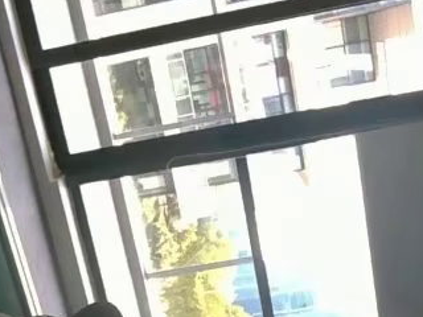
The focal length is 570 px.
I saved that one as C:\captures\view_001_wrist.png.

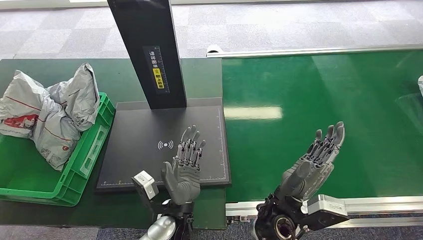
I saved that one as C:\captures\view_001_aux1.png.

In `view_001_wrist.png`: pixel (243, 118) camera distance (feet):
6.2
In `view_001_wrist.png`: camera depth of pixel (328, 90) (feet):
6.1
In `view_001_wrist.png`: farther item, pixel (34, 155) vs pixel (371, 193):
pixel (371, 193)
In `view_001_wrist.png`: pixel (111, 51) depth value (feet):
6.0
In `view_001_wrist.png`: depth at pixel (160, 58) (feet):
6.1
